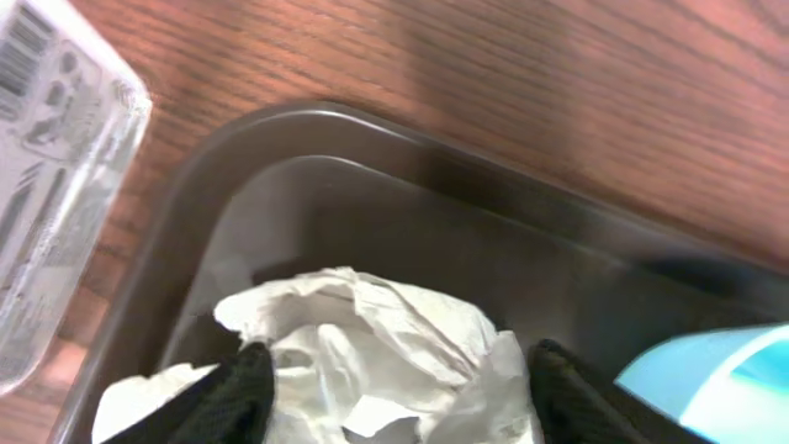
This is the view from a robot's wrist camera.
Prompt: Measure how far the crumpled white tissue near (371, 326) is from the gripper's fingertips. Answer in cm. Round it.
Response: Roughly 2 centimeters.

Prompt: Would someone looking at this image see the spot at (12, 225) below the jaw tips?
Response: No.

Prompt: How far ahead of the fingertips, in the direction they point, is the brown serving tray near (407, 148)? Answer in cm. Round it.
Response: Roughly 6 centimeters.

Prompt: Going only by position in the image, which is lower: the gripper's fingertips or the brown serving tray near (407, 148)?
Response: The gripper's fingertips.

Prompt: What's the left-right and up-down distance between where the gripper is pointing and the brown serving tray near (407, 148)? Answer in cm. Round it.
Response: Right: 0 centimeters and up: 3 centimeters.

